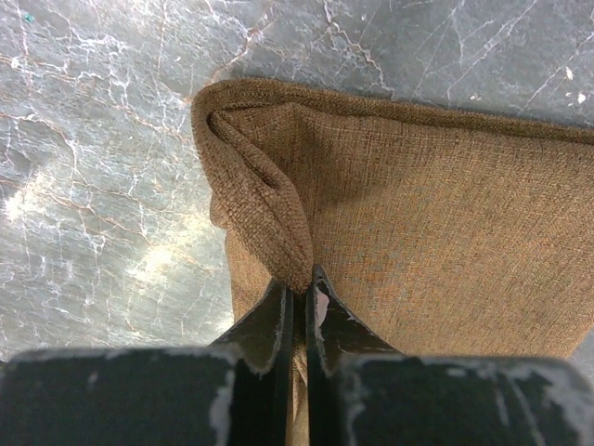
Prompt: What's the range from the camera to the spot at pixel <157, 217> (metres)? No need to be exact.
Response: about 0.18 meters

Prompt: What's the range from the camera to the spot at pixel <217, 242> (metres)? No need to be exact.
Response: about 0.19 meters

Prompt: What's the range from the camera to the napkin at <462, 214> (metres)? No need to be exact.
Response: about 0.16 meters

Prompt: What's the range from the camera to the table at <45, 185> (metres)? No need to be exact.
Response: about 0.17 meters

